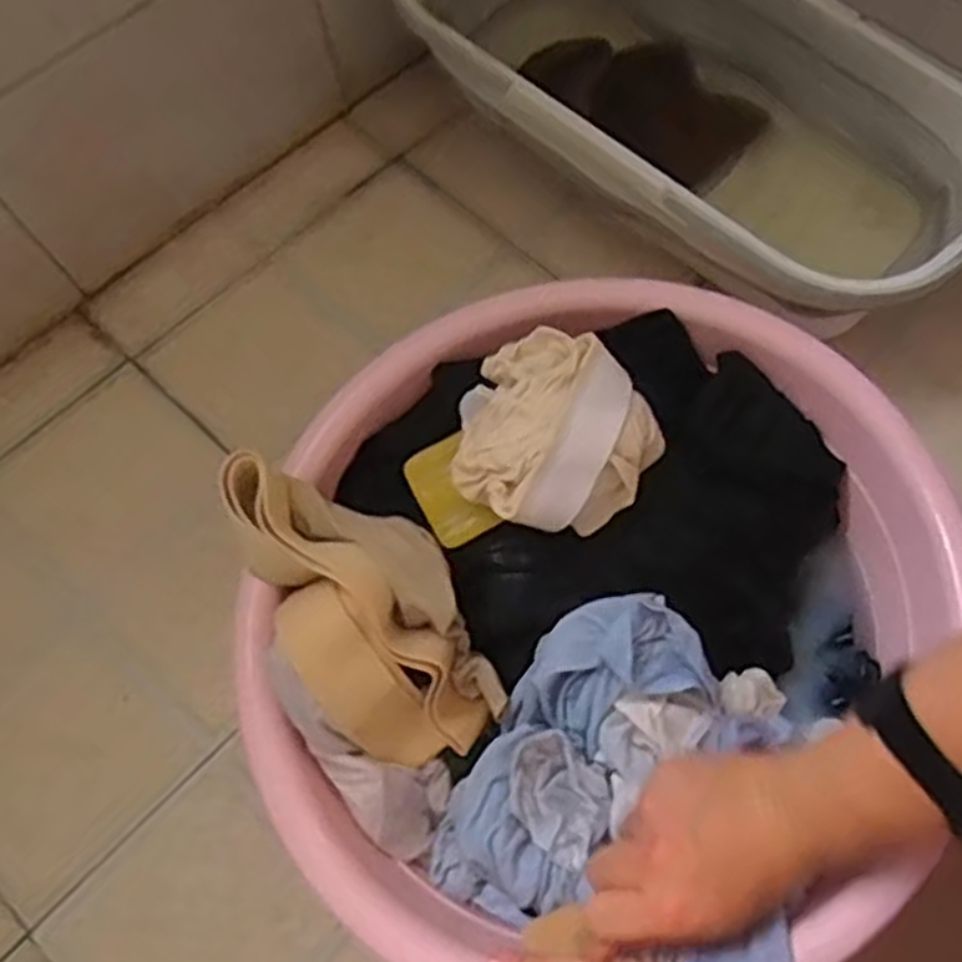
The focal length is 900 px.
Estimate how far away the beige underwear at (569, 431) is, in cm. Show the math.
Endpoints: (456, 451), (664, 450)
Real size ≈ 12.0 cm
Size in the image = √((664 - 456)² + (451 - 450)²) = 208 px
Distance = focal length · real size / size in the image = 900 · 12.0 / 208 = 51.9 cm
